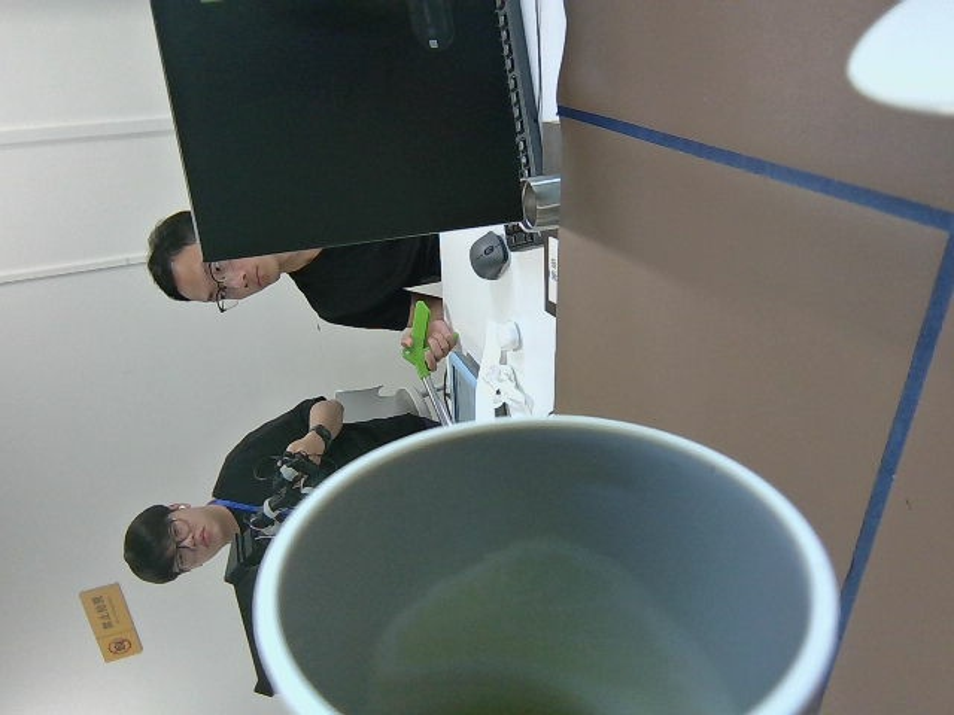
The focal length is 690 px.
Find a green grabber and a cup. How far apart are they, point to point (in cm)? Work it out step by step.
Green grabber: pixel (412, 353), depth ≈ 142.8 cm
Cup: pixel (558, 565), depth ≈ 15.5 cm
Difference across the image ≈ 16.4 cm
Depth difference = 142.8 - 15.5 = 127.3 cm
Straight-line distance = √(difference across the image² + depth difference²) = √(16.4² + 127.3²) = 128.4 cm
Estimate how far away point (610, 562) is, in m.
0.15
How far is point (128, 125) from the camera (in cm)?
218.4
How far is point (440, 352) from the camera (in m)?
1.42
